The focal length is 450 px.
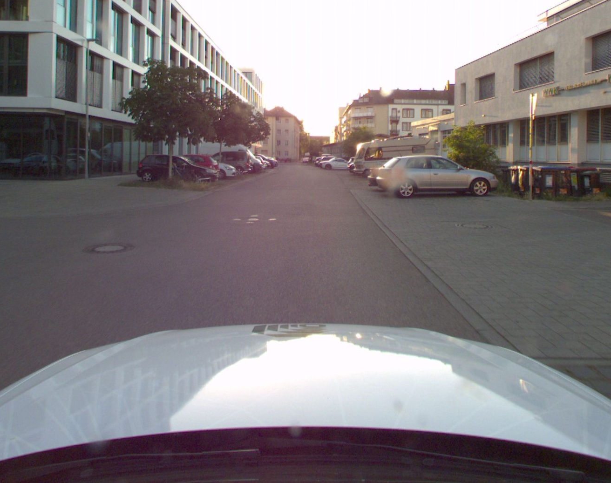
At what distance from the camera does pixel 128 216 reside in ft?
36.8

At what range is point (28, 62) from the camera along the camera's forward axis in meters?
18.7

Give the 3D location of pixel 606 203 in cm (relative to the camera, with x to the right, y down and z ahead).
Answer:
(866, -117, 1360)

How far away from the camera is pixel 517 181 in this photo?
53.6 feet

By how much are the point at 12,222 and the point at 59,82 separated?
13122 mm

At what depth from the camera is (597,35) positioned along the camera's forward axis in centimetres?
2091

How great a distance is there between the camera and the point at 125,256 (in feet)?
22.3

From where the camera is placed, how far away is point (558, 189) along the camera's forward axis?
1470cm

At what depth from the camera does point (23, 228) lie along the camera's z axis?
9164 mm

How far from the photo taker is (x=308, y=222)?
1022 centimetres

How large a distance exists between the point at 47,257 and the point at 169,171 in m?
14.5

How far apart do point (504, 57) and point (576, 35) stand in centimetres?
678

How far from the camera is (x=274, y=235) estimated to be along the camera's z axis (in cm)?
860

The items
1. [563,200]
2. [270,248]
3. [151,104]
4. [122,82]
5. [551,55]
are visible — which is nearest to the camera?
[270,248]

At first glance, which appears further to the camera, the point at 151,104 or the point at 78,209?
the point at 151,104

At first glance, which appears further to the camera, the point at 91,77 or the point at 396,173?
the point at 91,77

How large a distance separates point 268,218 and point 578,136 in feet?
65.0

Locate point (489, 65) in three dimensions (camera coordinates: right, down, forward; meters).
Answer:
(12.73, -11.98, 30.30)

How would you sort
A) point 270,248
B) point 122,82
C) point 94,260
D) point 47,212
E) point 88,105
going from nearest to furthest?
point 94,260, point 270,248, point 47,212, point 88,105, point 122,82

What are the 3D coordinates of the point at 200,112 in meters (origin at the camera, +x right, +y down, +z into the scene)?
(-4.91, -5.85, 20.01)

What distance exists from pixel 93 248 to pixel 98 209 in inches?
241

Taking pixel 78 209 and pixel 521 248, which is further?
pixel 78 209

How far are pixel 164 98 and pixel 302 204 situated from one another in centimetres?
899
